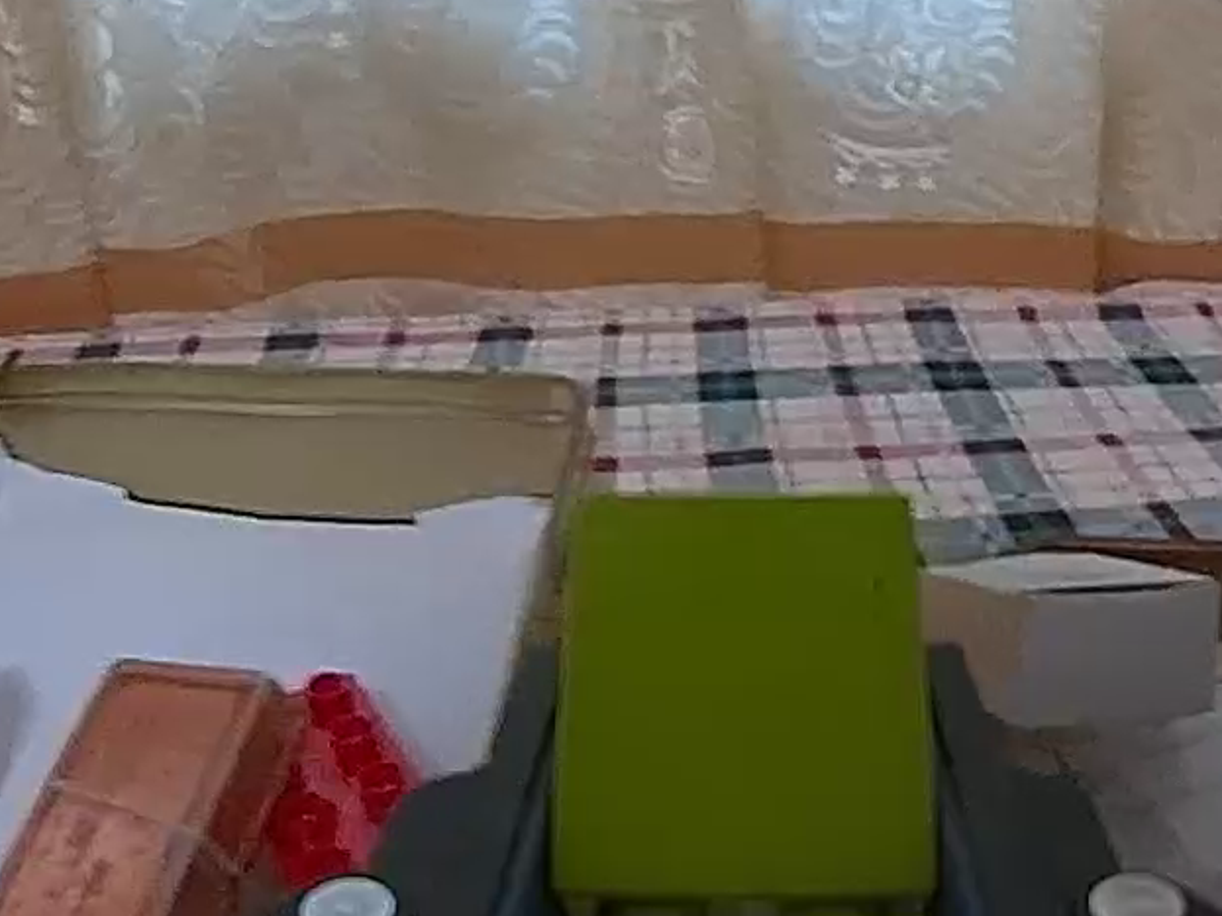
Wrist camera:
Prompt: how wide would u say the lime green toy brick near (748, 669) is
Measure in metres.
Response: Looks like 0.031 m.

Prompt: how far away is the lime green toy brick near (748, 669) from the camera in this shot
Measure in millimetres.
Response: Close to 98 mm.

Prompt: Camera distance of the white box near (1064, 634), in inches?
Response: Roughly 8.0 in from the viewpoint.

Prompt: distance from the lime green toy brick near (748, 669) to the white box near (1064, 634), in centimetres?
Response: Around 12.1 cm.

